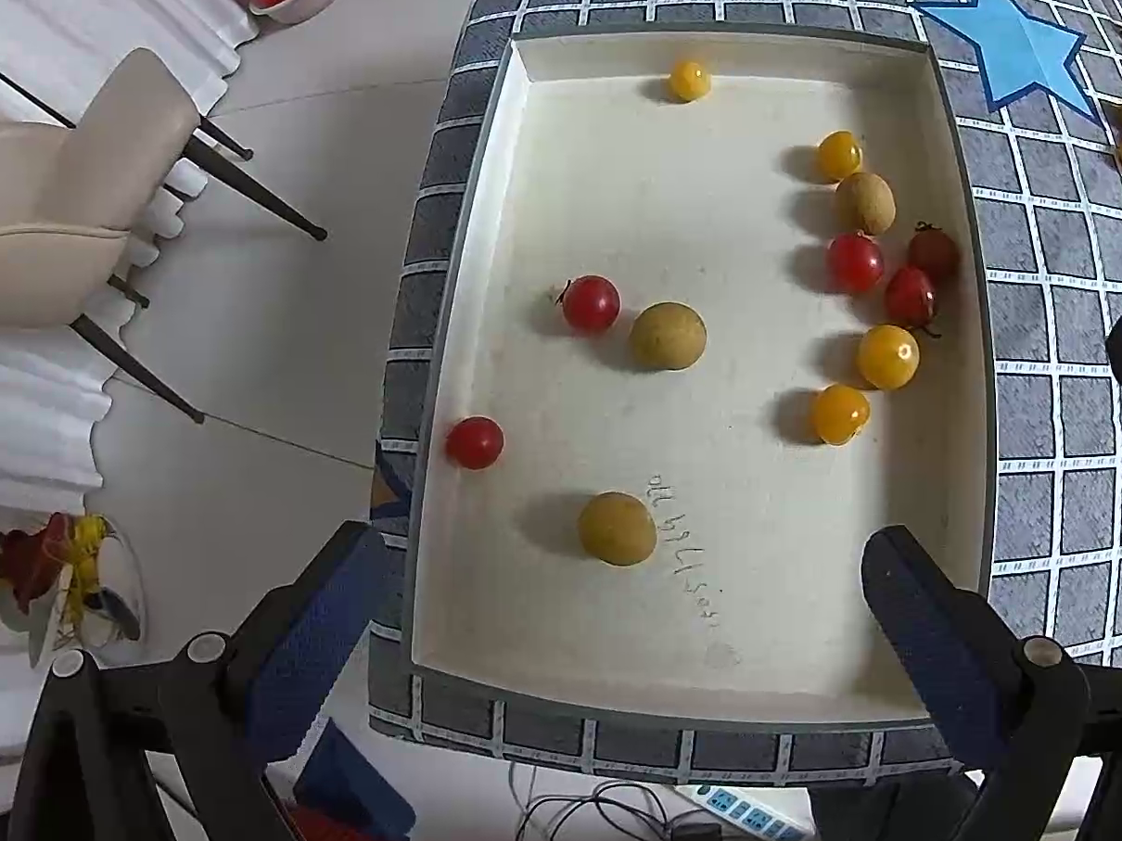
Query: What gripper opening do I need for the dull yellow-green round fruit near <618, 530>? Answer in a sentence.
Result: Edge to edge, the dull yellow-green round fruit near <618, 530> spans 1.0 inches.
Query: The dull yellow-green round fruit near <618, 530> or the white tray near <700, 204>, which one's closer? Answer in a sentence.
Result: When the white tray near <700, 204> and the dull yellow-green round fruit near <618, 530> are compared by distance to the camera, the closer is the dull yellow-green round fruit.
